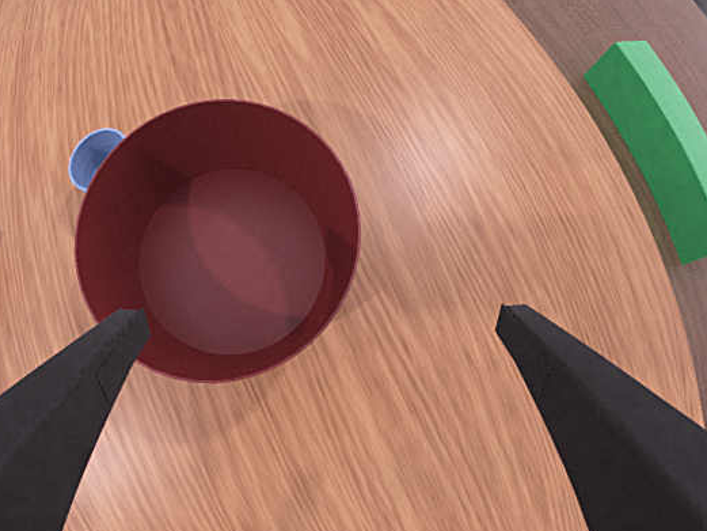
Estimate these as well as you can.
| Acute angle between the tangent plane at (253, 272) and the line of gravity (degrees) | 90 |
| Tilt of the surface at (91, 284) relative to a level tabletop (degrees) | 87 |
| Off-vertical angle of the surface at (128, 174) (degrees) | 7 |
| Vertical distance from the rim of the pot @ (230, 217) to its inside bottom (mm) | 53 |
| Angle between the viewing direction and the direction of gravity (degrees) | 15 |
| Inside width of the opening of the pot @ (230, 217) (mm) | 118 |
